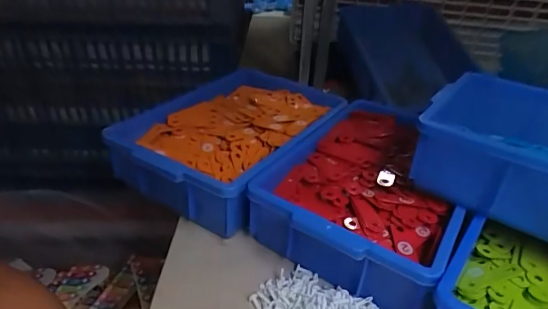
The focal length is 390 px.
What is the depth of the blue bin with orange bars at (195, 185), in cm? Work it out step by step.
Edge pixels: (104, 140), (345, 101)
Physical span ≈ 42.2 cm
Span in the image = √((345 - 104)² + (140 - 101)²) = 244 px
Distance from the camera = focal length · physical span / span in the image = 390 · 42.2 / 244 = 67.5 cm
